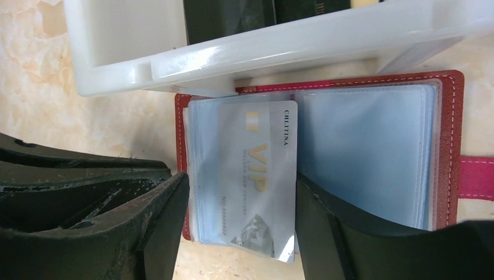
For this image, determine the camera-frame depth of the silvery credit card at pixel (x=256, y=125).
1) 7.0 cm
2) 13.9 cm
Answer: 2) 13.9 cm
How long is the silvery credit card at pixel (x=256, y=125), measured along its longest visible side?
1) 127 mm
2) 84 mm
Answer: 2) 84 mm
